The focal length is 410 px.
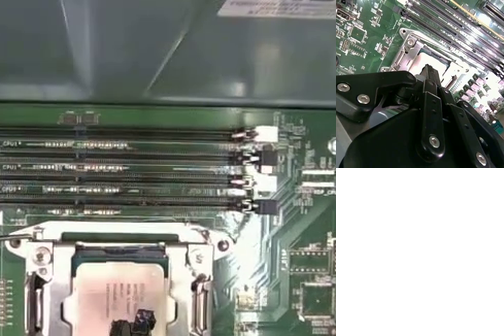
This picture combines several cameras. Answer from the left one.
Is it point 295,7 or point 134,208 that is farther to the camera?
point 134,208

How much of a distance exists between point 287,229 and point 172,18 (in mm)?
135

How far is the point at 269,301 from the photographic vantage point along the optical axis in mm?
197

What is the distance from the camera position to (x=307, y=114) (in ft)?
0.658

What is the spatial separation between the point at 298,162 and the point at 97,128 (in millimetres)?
94

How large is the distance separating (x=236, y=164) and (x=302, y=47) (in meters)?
0.084

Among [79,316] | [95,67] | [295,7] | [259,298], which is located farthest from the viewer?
[259,298]

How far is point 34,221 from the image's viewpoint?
0.177 metres

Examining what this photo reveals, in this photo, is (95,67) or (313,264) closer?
(95,67)

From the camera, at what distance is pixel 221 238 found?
0.192 m

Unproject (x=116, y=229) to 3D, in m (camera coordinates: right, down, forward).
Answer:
(-0.024, 0.028, 0.182)

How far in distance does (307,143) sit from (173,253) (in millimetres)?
80

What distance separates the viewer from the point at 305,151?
20.0cm

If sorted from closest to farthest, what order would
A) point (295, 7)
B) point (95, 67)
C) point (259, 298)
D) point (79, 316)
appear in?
point (295, 7), point (95, 67), point (79, 316), point (259, 298)

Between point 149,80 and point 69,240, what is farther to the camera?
point 69,240

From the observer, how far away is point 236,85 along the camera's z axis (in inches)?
6.21

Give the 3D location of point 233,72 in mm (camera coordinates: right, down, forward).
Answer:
(21, -31, 140)

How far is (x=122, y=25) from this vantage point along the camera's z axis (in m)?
0.095

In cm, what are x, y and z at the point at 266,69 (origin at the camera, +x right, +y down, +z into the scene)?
(3.0, -3.1, 13.6)

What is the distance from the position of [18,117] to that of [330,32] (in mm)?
129

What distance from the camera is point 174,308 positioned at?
0.596ft

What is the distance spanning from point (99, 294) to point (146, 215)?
0.134ft

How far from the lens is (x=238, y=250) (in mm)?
194
